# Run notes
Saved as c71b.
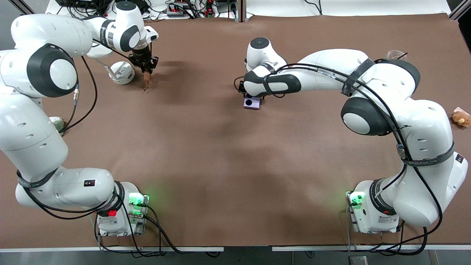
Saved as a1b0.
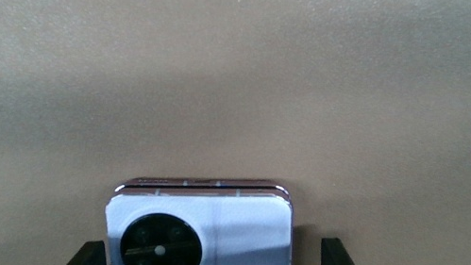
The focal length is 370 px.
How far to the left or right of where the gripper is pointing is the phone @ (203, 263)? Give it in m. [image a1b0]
Left: 0.003 metres
